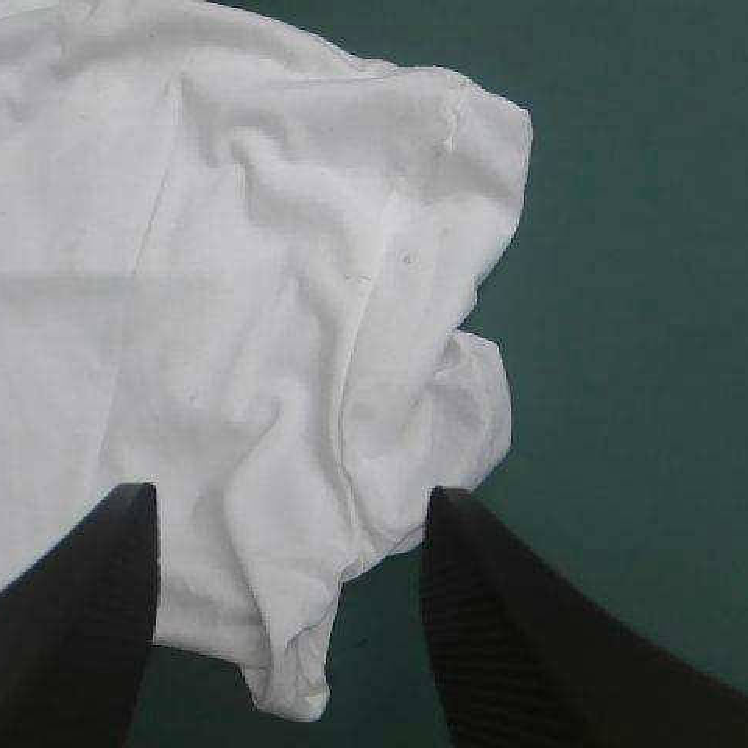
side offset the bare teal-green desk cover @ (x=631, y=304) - 6 inches right
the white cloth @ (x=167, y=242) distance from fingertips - 11 inches
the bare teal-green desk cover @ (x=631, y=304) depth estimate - 14 inches
